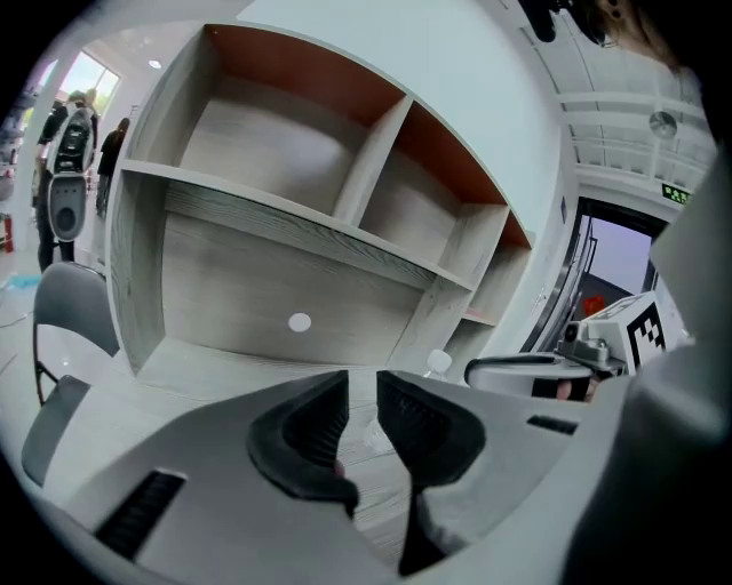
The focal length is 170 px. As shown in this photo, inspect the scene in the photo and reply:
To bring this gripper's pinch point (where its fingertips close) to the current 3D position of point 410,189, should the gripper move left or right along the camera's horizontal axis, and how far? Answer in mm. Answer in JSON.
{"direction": "right", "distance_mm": 93}

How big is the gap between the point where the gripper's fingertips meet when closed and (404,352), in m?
0.402

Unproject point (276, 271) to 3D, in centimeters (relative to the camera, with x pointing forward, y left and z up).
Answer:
(30.9, 16.9, 3.7)

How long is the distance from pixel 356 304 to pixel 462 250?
0.294 metres

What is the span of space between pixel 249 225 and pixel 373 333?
379 millimetres

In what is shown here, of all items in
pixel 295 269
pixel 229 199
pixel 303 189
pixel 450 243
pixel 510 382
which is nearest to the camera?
pixel 510 382

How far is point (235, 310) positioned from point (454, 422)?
393mm

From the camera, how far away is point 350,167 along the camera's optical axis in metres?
0.280

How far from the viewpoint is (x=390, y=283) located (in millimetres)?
415

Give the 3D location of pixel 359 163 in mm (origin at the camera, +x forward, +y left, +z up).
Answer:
(233, 7, 198)

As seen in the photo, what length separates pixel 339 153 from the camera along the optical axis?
26.5 cm

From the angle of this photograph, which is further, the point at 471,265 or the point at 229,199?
the point at 471,265

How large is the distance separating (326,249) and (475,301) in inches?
21.47

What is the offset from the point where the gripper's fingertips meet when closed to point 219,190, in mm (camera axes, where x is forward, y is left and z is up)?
(23, 160, 159)

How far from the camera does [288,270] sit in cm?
31.8

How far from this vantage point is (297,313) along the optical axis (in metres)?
0.362

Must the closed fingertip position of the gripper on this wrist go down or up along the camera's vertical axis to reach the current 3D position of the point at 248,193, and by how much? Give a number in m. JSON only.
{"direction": "up", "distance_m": 0.153}

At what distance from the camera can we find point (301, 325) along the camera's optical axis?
37.6 cm

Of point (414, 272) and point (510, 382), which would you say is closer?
point (510, 382)

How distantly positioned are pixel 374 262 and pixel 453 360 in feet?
1.638

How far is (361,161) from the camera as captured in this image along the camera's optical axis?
8.83 inches

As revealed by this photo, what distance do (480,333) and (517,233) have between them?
0.338m

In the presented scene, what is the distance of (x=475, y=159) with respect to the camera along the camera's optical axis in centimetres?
22.3

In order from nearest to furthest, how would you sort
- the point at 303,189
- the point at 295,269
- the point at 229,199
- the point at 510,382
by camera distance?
the point at 510,382, the point at 229,199, the point at 303,189, the point at 295,269

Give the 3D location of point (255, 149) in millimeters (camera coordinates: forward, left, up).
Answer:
(210, 182, 238)

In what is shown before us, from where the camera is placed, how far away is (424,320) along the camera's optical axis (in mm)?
441
